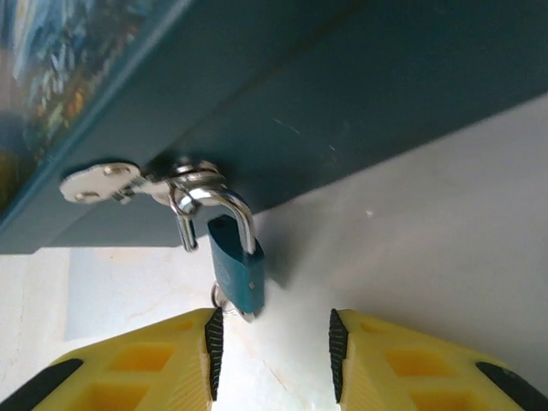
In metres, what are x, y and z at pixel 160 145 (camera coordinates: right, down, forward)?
(-0.021, -0.011, 0.064)

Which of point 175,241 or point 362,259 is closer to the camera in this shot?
point 362,259

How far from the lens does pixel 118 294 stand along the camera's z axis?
0.205 metres

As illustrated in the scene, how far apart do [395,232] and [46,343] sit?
13.12 inches

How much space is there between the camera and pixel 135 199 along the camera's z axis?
0.309 ft

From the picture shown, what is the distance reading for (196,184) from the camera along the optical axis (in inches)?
3.07

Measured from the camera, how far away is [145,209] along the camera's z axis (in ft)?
0.342

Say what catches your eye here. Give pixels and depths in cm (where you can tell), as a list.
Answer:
- silver hasp (141, 182): 7.6 cm
- padlock (236, 268): 10.0 cm
- key (220, 297)

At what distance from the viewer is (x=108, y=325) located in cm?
21.2

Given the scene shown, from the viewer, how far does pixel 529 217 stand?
0.237 ft

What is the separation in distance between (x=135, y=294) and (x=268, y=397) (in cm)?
10.7

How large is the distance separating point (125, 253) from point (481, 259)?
0.188 m

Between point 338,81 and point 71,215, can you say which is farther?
point 71,215

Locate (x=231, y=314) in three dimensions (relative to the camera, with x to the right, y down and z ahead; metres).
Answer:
(-0.016, 0.044, 0.134)

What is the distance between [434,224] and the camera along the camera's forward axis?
0.085 meters

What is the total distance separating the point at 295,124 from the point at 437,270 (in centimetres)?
5.2

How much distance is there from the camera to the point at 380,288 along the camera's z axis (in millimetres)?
93

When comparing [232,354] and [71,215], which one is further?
[232,354]
